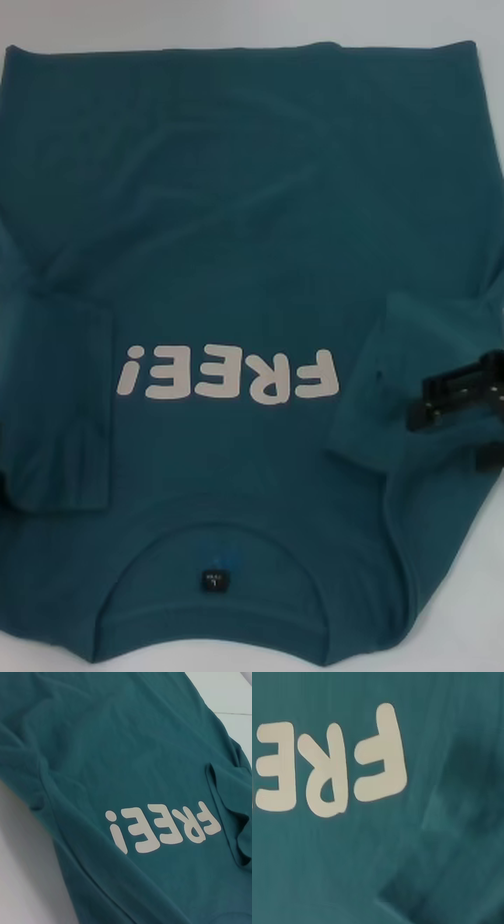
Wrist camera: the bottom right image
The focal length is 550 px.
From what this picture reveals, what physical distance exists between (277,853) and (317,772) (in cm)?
5.6

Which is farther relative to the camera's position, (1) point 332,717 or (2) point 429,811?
(1) point 332,717

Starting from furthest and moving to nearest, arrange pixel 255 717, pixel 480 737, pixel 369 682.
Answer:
1. pixel 255 717
2. pixel 369 682
3. pixel 480 737

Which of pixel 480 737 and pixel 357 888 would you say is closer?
pixel 480 737

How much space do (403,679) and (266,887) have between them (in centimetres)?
14.9

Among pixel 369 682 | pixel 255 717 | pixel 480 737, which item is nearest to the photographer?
pixel 480 737

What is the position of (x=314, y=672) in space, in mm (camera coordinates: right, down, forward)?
(-36, -72, 315)

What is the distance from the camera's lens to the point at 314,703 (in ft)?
1.03

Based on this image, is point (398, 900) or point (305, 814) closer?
point (398, 900)

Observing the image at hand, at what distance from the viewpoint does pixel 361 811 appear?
0.29 metres

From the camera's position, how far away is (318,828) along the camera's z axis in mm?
310

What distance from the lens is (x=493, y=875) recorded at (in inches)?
9.45

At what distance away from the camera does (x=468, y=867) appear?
25.0 centimetres

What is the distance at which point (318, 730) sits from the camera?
0.31 meters

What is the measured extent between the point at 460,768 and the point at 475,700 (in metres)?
0.03

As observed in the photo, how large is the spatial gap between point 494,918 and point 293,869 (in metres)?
0.13

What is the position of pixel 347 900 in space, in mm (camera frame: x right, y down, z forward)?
(-16, 55, 297)

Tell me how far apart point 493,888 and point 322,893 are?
10.6cm

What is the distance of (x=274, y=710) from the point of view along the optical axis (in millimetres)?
333

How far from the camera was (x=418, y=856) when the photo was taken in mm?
267

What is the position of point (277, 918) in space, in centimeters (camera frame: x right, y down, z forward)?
(-5.9, 7.1, 32.7)

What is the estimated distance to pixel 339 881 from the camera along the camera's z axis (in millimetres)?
300

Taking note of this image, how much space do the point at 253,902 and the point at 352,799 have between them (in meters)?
0.10
